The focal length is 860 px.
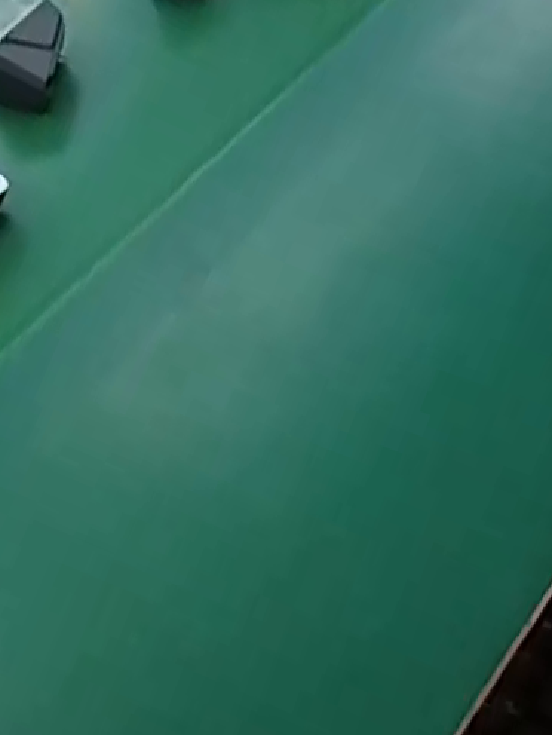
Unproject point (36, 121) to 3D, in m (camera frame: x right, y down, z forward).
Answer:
(-0.157, -0.161, 0.545)

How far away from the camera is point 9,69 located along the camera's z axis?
51.2cm

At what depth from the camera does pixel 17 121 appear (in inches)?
21.29

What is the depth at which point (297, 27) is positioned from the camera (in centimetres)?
61.8

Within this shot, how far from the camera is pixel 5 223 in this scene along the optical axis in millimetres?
497

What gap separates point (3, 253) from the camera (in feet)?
1.63

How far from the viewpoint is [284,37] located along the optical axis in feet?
2.01

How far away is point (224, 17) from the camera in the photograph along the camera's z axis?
2.007ft

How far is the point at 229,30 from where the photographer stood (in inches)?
23.98

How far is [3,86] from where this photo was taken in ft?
1.74

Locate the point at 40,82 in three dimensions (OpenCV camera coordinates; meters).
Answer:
(-0.148, -0.179, 0.523)
